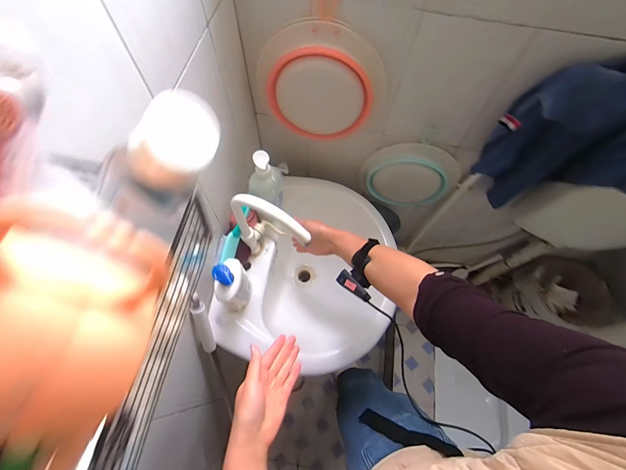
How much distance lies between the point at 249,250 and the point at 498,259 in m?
0.988

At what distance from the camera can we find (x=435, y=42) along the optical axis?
55.7 cm

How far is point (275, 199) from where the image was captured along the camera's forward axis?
0.706m

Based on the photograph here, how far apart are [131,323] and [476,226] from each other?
3.607 feet

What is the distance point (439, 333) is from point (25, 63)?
17.49 inches

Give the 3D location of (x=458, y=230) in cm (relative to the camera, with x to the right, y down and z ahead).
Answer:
(52.8, -1.7, 108.2)

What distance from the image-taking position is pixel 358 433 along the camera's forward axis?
0.648 m

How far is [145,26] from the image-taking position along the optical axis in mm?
348

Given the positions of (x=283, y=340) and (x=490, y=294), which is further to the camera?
(x=490, y=294)

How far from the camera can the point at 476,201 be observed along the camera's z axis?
91.0 cm

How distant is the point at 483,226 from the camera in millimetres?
1009

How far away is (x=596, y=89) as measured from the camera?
576 mm

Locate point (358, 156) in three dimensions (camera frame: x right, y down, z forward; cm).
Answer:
(13.2, -22.7, 86.6)

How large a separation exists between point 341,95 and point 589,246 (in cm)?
86.6

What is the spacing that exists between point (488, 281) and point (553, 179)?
729 millimetres

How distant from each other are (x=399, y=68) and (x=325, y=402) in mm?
1222

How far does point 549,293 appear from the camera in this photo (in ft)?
3.913

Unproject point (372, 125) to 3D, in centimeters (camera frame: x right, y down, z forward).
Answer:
(15.0, -27.8, 75.8)

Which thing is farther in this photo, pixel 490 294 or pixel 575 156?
pixel 490 294

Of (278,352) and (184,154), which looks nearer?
(184,154)

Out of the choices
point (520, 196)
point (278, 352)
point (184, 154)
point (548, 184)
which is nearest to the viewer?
point (184, 154)

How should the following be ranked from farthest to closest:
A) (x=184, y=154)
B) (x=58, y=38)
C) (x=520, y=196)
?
1. (x=520, y=196)
2. (x=58, y=38)
3. (x=184, y=154)

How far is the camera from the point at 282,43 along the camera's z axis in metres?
0.589
